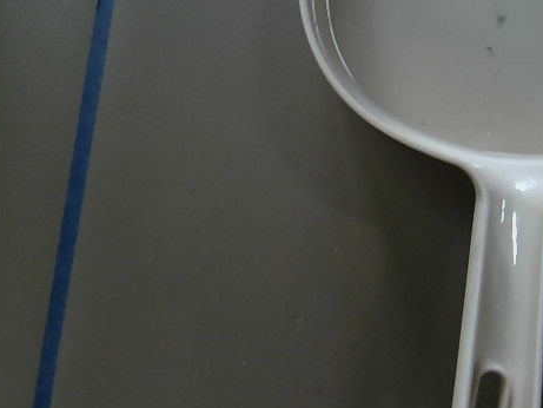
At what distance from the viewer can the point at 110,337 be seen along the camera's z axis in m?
0.31

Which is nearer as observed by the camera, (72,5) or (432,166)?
(432,166)

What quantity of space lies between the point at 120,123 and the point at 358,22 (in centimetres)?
14.3

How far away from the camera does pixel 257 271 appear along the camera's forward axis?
0.30 metres

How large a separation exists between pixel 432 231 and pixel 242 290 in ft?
0.35

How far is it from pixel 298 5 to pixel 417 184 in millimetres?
117

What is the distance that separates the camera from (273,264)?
301mm

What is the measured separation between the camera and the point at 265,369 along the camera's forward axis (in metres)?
0.30

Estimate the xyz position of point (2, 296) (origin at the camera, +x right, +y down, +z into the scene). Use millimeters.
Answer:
(-153, 53, 320)

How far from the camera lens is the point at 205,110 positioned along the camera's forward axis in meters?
0.30

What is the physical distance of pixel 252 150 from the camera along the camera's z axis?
0.30 meters

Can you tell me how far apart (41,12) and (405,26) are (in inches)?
8.05

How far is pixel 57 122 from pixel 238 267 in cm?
13.2

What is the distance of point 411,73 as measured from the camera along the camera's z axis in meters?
0.29

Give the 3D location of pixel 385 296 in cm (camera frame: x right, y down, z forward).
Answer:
(6.1, 5.0, 29.5)

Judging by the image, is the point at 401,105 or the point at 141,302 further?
the point at 141,302

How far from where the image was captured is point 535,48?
0.918ft

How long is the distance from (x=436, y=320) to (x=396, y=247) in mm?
44

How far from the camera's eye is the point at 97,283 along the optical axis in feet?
1.03

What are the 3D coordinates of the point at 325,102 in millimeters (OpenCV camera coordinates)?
(30, -55, 296)
